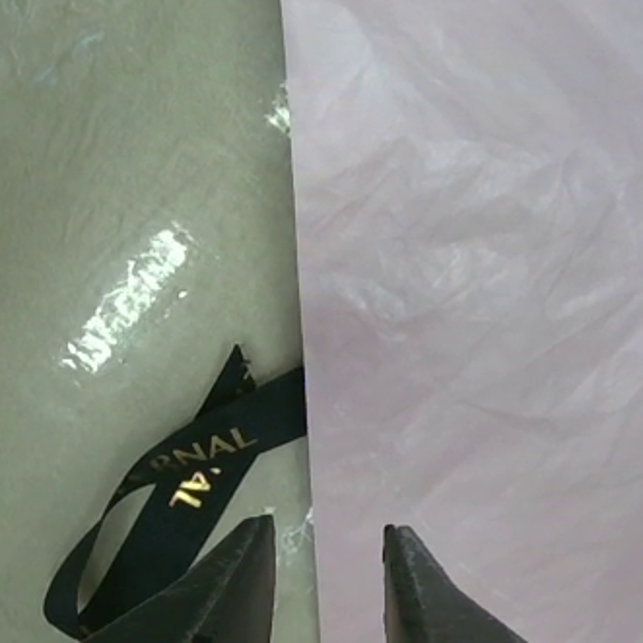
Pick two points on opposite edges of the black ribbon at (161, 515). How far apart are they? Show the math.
Real size ≈ 11.8 cm
Edge pixels: (62, 630), (282, 376)
Size in pixels = √((282 - 62)² + (630 - 376)²) = 336 px
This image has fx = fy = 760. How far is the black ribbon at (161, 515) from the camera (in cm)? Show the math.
Depth = focal length × real size / size in pixels = 760 × 11.8 / 336 = 26.7 cm
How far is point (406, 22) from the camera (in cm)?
21.9
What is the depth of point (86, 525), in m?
0.264
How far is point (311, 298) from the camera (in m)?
0.230
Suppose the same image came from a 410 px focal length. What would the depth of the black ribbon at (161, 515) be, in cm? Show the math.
Depth = focal length × real size / size in pixels = 410 × 11.8 / 336 = 14.4 cm
